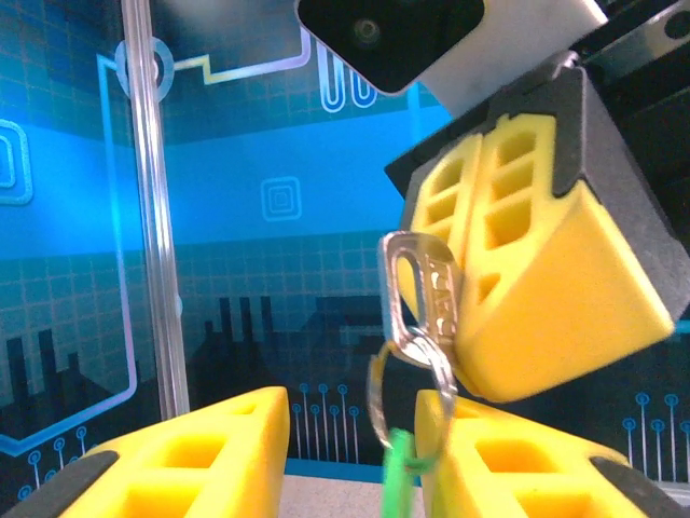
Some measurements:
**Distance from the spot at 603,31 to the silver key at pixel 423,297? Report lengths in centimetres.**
9.2

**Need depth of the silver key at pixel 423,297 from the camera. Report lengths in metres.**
0.077

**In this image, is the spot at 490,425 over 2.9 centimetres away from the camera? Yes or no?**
Yes

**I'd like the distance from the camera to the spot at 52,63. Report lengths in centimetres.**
64.0

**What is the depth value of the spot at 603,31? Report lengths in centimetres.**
11.0

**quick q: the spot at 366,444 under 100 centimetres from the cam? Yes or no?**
Yes

